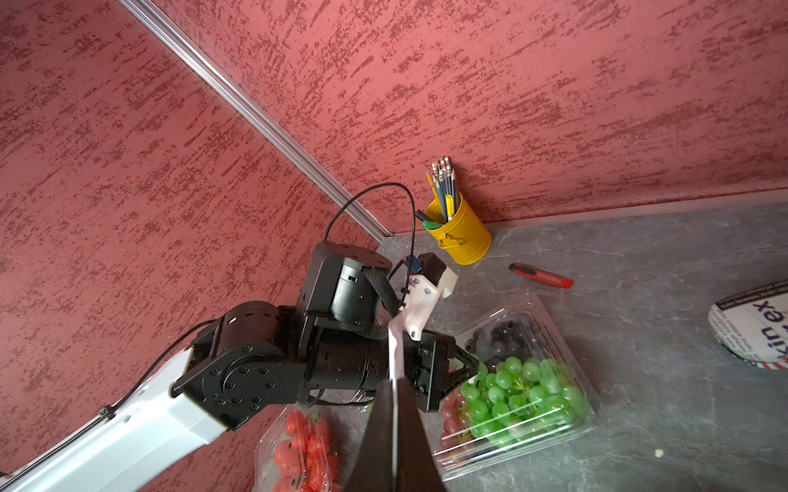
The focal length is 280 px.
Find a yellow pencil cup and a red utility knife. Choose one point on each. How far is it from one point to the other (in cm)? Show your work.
Yellow pencil cup: at (463, 236), depth ≈ 52.5 cm
Red utility knife: at (521, 269), depth ≈ 46.9 cm
Difference in the image plane ≈ 9.8 cm
Depth difference = 52.5 - 46.9 = 5.6 cm
Total distance = sqrt(difference in the image plane^2 + depth difference^2) = sqrt(9.8^2 + 5.6^2) = 11.3 cm
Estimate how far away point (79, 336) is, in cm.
49.6
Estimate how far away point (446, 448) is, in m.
0.345
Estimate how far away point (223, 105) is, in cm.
65.5
